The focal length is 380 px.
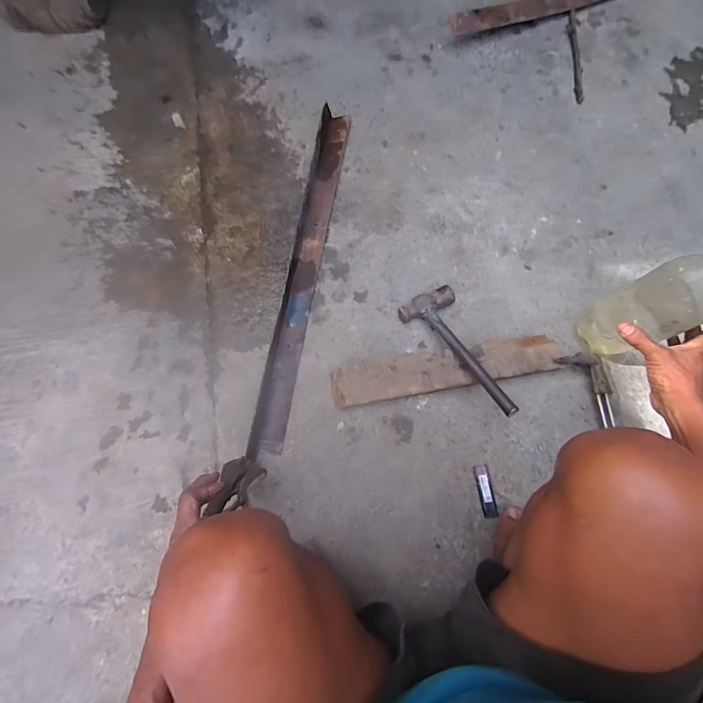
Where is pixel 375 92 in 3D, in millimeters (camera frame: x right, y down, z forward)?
(53, -587, 846)

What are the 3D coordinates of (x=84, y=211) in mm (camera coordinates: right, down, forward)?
(-551, -290, 771)

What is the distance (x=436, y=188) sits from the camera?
779mm

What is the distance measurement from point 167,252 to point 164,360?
0.222m

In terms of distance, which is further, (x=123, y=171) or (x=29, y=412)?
(x=123, y=171)

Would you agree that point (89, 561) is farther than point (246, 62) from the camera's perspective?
No

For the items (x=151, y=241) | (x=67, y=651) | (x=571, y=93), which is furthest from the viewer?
(x=571, y=93)

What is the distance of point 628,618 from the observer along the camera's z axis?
0.282 m

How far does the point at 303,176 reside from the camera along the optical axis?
0.792 m

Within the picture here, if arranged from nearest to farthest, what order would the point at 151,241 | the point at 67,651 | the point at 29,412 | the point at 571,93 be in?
the point at 67,651
the point at 29,412
the point at 151,241
the point at 571,93

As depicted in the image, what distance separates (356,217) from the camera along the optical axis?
2.518 feet

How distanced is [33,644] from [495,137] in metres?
1.215

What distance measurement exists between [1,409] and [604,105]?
1.346m

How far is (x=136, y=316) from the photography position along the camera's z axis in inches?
27.83

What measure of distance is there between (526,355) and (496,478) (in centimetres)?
21.7

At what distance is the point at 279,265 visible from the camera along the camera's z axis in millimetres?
741

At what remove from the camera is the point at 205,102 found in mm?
840

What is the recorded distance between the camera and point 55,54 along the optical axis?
2.869ft

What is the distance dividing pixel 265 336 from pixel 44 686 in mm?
605

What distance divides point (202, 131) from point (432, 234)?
55.3 cm

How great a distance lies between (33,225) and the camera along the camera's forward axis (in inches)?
29.88

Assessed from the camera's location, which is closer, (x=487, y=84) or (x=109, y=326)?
(x=109, y=326)

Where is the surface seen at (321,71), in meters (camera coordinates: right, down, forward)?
(-0.069, -0.641, 0.856)
